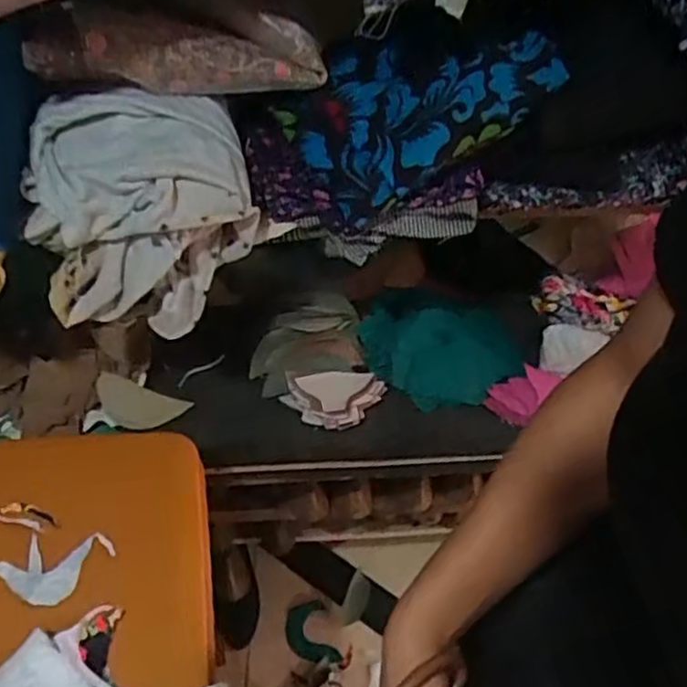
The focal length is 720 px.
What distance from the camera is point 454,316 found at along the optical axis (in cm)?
90.6

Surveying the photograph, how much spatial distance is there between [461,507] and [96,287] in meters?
0.617

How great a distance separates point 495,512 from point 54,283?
1.454ft

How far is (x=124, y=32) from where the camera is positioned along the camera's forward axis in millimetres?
581

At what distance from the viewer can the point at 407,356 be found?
0.856 metres

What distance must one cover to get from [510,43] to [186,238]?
1.039ft

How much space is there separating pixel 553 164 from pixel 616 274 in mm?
431

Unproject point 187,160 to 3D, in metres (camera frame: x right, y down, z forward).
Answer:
(-0.129, -0.152, 0.592)

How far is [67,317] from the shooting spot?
25.04 inches

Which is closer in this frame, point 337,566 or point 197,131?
point 197,131

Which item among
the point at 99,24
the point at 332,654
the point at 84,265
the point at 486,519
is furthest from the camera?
the point at 332,654

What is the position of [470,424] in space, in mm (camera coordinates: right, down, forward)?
(144, 91, 810)

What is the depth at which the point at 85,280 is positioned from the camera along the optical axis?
62.8 centimetres

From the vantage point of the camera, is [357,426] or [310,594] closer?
[357,426]

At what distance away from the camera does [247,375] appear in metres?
0.857

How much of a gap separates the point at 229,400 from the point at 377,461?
18.4cm

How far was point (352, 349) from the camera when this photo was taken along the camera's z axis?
84.2 cm

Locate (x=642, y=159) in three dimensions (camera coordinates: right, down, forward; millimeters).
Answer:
(276, -170, 661)

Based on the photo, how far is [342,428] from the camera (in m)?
0.799

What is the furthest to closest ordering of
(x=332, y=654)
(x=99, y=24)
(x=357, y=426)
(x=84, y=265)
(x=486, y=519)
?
(x=332, y=654) > (x=357, y=426) > (x=84, y=265) > (x=99, y=24) > (x=486, y=519)

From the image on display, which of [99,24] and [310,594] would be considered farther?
[310,594]

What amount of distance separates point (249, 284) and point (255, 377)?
158mm

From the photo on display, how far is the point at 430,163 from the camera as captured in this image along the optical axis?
0.600m
